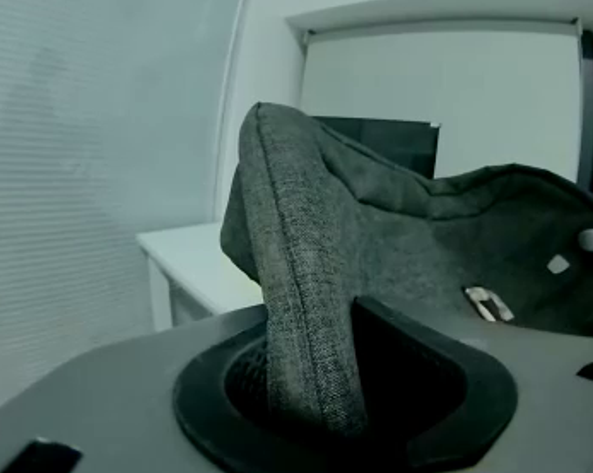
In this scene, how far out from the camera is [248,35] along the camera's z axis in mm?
889

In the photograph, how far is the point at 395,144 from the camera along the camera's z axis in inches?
25.45

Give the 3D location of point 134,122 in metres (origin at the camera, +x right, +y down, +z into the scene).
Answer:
(-0.555, -0.350, 0.743)

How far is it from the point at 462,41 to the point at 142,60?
1.196 meters

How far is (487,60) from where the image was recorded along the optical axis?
656 millimetres

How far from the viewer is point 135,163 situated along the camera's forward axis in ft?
2.633

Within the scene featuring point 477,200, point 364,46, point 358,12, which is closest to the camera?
point 477,200

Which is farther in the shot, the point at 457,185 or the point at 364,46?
the point at 364,46

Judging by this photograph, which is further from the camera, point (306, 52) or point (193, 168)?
point (306, 52)

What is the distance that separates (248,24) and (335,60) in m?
0.444

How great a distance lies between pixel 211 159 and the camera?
1.017m

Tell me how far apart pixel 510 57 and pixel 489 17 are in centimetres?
19.5

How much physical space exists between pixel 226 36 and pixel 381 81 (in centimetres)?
69.5

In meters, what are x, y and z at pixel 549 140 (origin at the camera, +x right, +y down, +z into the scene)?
(0.884, -0.284, 0.609)

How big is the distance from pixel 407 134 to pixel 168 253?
785 mm

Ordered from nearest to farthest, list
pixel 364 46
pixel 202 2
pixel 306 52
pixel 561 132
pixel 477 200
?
pixel 477 200 → pixel 561 132 → pixel 202 2 → pixel 364 46 → pixel 306 52

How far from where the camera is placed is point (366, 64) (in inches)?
37.05

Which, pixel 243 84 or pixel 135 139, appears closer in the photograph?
pixel 135 139

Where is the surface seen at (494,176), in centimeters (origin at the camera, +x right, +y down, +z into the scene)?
(23.1, -6.0, 24.5)

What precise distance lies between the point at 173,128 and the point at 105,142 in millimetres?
246

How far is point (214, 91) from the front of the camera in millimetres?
914

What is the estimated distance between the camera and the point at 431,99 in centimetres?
82.3

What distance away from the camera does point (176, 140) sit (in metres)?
0.884
